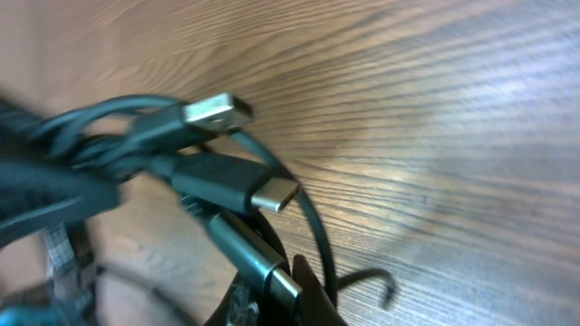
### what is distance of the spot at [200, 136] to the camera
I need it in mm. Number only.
106

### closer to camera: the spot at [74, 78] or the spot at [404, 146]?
spot at [404, 146]

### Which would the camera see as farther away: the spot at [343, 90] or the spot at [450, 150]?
spot at [343, 90]

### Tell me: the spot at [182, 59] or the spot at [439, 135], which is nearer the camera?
spot at [439, 135]

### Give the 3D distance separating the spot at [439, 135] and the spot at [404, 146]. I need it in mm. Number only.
25

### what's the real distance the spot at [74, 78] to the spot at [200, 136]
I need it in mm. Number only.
647

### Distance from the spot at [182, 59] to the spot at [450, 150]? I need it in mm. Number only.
324

